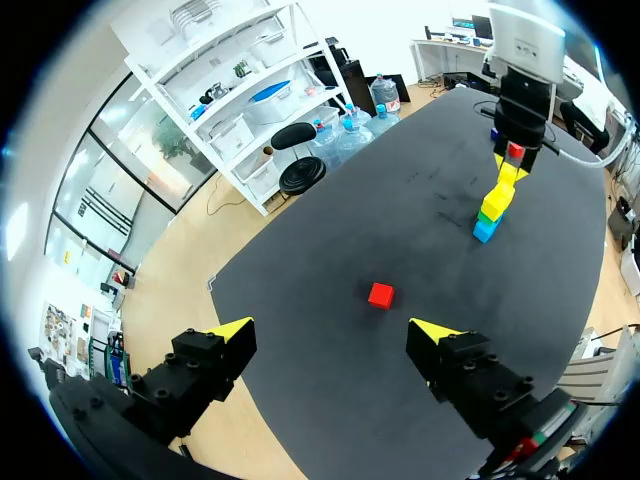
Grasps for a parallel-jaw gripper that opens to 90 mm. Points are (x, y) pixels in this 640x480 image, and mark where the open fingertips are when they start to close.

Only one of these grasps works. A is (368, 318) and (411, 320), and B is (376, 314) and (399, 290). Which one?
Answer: B

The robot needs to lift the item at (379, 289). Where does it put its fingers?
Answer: [[367, 295], [398, 302]]

